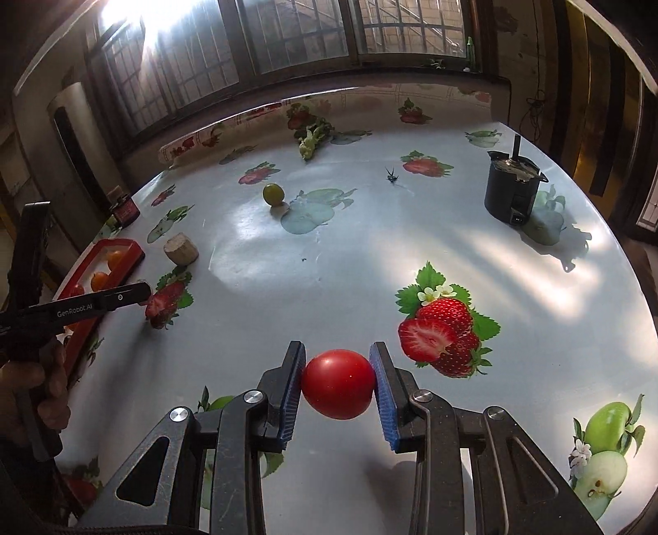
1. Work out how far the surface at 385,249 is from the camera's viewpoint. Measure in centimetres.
22.0
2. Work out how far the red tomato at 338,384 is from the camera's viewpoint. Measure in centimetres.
9.4
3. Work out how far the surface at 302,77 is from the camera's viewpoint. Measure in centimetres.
96.3
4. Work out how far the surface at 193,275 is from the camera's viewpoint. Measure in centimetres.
24.5
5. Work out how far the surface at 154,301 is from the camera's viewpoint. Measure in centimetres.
23.2
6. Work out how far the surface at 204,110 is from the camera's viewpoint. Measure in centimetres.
112.9
